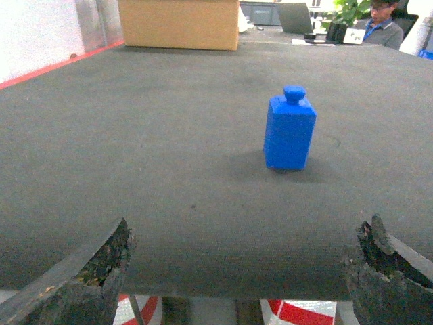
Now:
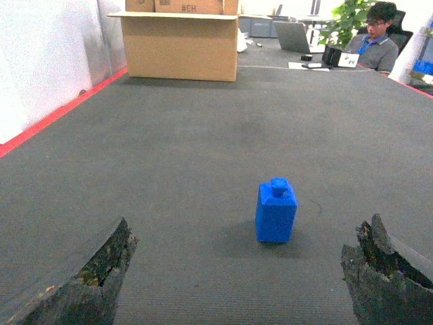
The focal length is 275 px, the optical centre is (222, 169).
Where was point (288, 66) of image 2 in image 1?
[291, 42]
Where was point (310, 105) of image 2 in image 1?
[317, 68]
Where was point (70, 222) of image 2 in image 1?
[46, 149]
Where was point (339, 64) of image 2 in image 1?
[345, 41]
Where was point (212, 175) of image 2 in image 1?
[212, 114]
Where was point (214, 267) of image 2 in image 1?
[216, 189]
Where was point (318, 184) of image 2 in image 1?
[333, 123]
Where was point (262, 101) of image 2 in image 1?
[266, 64]
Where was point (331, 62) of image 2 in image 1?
[336, 38]
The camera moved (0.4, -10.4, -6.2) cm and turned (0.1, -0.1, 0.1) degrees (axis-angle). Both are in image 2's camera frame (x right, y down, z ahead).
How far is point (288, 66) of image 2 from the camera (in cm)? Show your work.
Same point in image 1: (291, 42)
Lens distortion: small
Without the rotation = (291, 42) rotated by (-0.1, 0.1, -0.1) degrees = (291, 42)
Shift in y = 42 - 66 = -24 px
Pixels from centre = 42 - 169 = -127 px
Depth = (focal length * move down - pixels from centre * move ahead) / shift = (275 * (-10.4) - (-127) * (-6.2)) / (-24) = (-2860 - 787.4) / (-24) = -3647.4 / (-24) = 152.0 cm
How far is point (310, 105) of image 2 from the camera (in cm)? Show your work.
Same point in image 1: (317, 68)
Lens distortion: small
Without the rotation = (317, 68) rotated by (-0.1, 0.1, -0.1) degrees = (317, 68)
Shift in y = 68 - 105 = -37 px
Pixels from centre = 68 - 169 = -101 px
Depth = (focal length * move down - pixels from centre * move ahead) / shift = (275 * (-10.4) - (-101) * (-6.2)) / (-37) = (-2860 - 626.2) / (-37) = -3486.2 / (-37) = 94.2 cm
